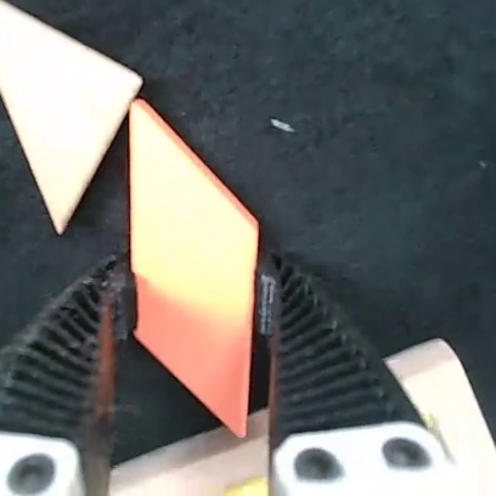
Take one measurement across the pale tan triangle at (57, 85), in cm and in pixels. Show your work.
Real span ≈ 2.3 cm
Endpoints: (5, 107), (115, 62)
Apparent span = √((115 - 5)² + (107 - 62)²) = 119 px
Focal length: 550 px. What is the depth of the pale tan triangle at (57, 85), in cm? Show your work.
Distance = focal length · real span / apparent span = 550 · 2.3 / 119 = 10.6 cm
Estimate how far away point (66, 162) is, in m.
0.110
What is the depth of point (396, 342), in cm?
12.8
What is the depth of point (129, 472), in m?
0.135
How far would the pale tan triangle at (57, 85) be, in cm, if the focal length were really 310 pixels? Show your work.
Distance = focal length · real span / apparent span = 310 · 2.3 / 119 = 6.0 cm
